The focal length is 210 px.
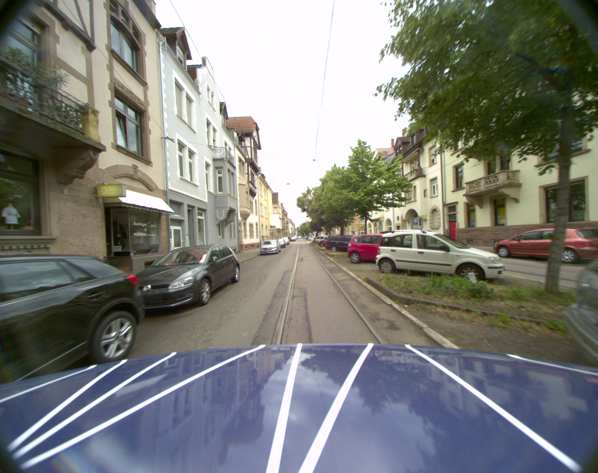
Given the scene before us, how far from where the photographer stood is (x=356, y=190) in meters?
13.2

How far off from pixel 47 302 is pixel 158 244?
859 centimetres

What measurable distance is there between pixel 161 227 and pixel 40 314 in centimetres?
930

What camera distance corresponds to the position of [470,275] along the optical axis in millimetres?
5818

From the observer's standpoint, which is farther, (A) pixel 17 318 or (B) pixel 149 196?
(B) pixel 149 196

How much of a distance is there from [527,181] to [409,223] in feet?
51.5

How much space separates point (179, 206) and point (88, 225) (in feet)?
18.6

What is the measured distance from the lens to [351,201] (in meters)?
12.2

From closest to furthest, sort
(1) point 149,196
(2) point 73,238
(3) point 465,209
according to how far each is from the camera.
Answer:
(2) point 73,238, (1) point 149,196, (3) point 465,209

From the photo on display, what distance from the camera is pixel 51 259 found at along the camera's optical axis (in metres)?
5.49

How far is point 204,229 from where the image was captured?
15232mm

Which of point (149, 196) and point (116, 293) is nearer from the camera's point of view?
point (116, 293)

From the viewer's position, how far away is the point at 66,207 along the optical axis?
5883 millimetres

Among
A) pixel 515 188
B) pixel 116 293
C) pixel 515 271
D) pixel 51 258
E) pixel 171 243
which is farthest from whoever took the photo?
pixel 515 188

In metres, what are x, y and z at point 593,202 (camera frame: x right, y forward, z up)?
(15.23, 10.91, 1.87)

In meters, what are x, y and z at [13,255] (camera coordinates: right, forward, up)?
(-6.50, 4.77, -0.38)

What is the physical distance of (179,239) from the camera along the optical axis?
39.3 ft

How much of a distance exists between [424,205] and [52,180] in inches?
1151

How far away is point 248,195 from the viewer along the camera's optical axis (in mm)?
25566

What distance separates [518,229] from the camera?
574 inches

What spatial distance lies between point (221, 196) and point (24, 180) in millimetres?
11431

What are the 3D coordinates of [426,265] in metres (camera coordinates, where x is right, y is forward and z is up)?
(3.89, 6.46, -0.83)
